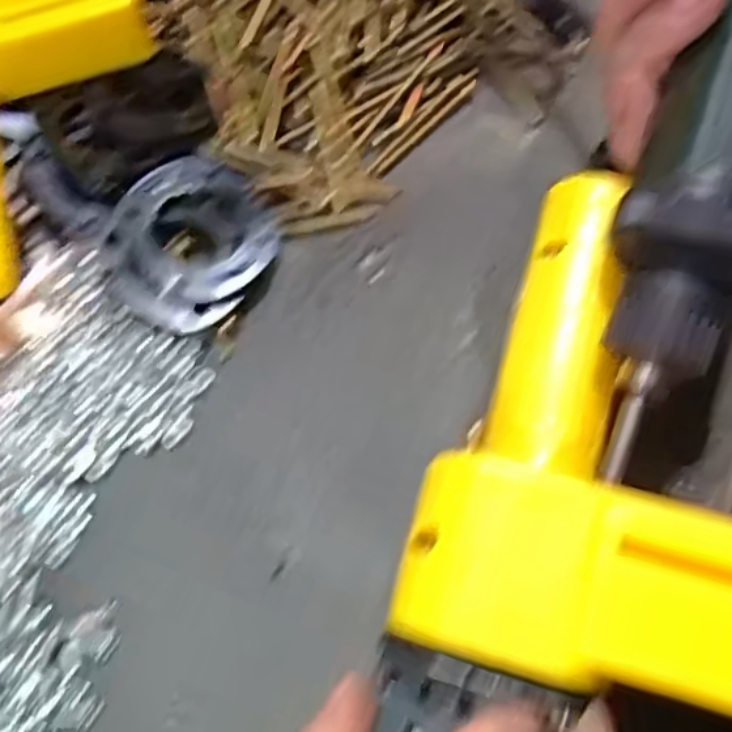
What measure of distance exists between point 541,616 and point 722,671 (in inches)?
1.66

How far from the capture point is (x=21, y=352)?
0.29m

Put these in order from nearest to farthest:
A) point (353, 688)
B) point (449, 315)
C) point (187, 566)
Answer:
point (353, 688) < point (187, 566) < point (449, 315)

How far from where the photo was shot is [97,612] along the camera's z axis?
0.827 ft

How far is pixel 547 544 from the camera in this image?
0.663 ft

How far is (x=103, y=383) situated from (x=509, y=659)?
163 millimetres

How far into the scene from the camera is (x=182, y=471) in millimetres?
276

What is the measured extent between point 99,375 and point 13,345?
3.8 cm

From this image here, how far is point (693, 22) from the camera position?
0.22 meters

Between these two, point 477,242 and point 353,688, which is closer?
point 353,688

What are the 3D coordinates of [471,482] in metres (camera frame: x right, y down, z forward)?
(0.027, 0.030, 0.210)

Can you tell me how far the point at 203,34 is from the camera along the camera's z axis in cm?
32.7

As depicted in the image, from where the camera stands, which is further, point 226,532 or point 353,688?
point 226,532

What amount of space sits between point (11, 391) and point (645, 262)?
211mm

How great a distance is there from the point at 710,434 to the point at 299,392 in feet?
0.45

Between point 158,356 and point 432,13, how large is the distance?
18.6 centimetres

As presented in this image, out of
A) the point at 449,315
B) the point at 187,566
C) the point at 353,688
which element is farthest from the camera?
the point at 449,315

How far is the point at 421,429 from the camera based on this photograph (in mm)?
275

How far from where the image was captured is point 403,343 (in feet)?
0.95

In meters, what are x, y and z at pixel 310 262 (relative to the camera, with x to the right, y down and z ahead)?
(-0.021, -0.039, 0.303)

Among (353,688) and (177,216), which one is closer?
(353,688)

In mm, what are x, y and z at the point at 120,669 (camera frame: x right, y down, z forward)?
(-74, 92, 246)

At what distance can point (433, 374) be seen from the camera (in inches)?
11.15
